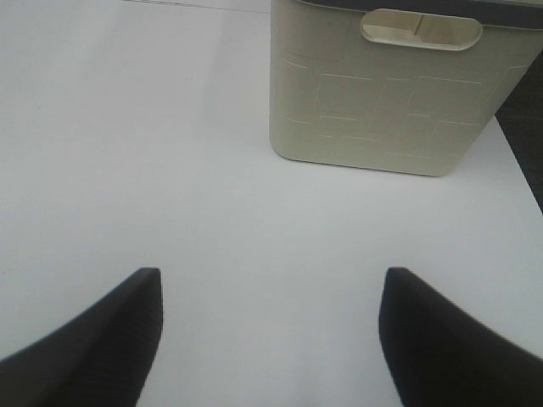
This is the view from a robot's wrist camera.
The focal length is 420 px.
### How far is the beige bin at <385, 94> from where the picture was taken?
Somewhere near 37.6 centimetres.

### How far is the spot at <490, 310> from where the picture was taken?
Somewhere near 38.3 centimetres.

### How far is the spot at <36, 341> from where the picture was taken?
Somewhere near 33.9 centimetres.

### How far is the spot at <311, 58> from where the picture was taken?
Somewhere near 35.3 centimetres.

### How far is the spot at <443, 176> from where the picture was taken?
Somewhere near 47.8 centimetres.

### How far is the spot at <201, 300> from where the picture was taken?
Somewhere near 37.2 centimetres.

